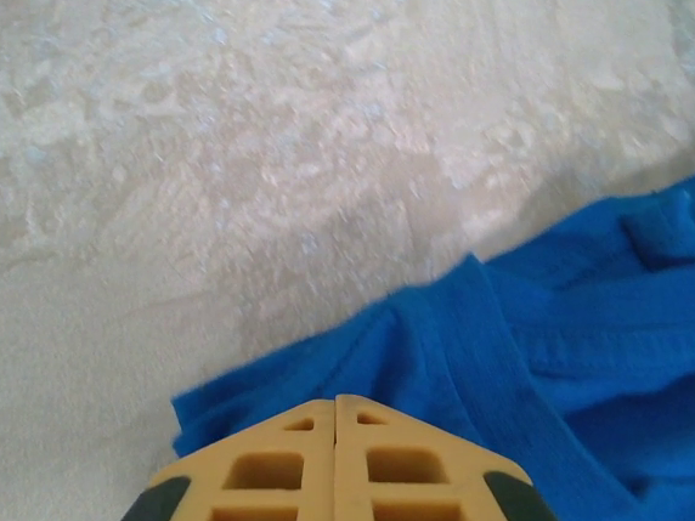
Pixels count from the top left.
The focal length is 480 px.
[request] How far left or right of the fingertips is the blue cloth at (568, 352) (inches)? A rough figure will do. Digits only. Count right as positive.
[reply] +2
